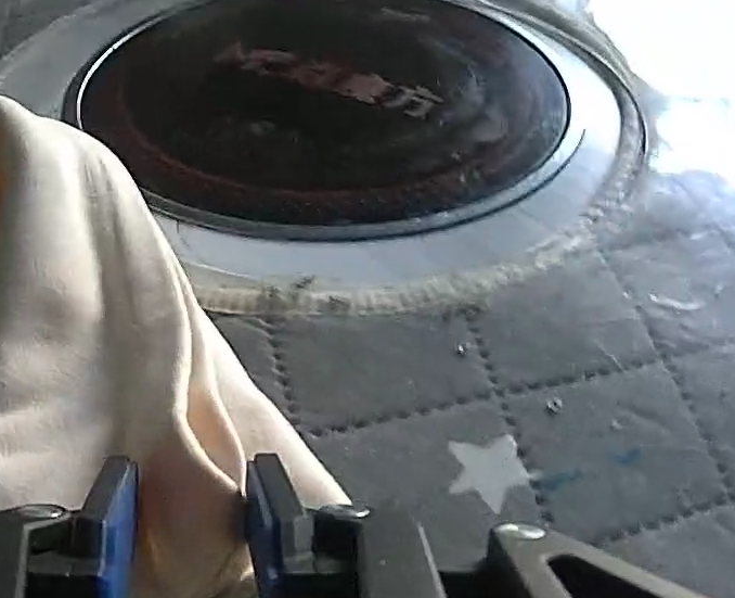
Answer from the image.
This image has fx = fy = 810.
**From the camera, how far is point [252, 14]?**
about 41.3 cm

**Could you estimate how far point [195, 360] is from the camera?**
about 16.3 cm

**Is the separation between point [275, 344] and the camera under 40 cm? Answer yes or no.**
yes

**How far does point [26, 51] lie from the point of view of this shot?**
about 38.0 cm

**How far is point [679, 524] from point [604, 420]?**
about 3.8 cm

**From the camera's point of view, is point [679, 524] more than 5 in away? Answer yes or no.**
yes

